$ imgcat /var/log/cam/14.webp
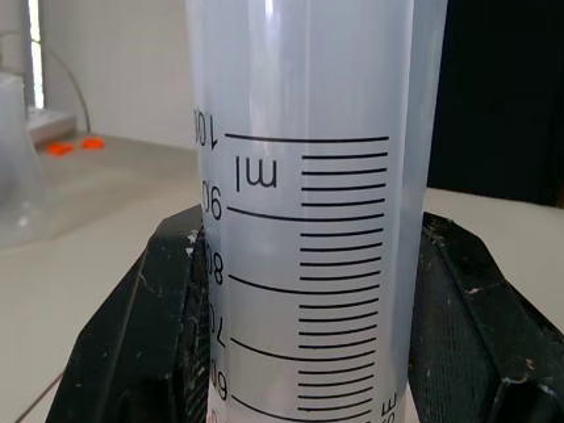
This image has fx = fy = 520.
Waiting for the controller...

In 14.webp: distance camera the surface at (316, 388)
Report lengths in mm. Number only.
80
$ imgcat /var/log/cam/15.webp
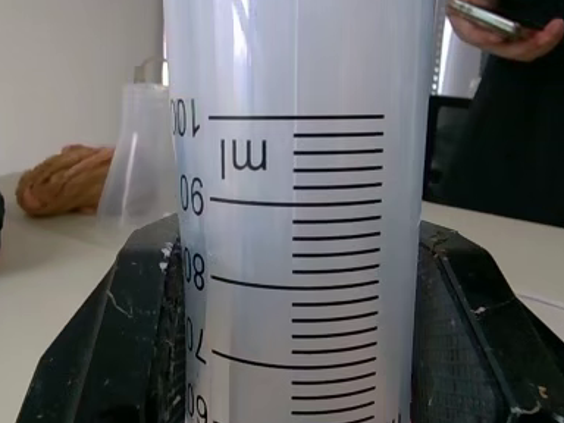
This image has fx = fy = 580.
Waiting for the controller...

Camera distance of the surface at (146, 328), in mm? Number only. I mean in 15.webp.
68
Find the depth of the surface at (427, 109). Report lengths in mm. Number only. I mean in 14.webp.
73
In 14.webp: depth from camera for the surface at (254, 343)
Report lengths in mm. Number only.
79
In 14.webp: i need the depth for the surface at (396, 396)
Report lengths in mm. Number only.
88
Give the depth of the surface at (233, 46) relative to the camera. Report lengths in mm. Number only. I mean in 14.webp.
68
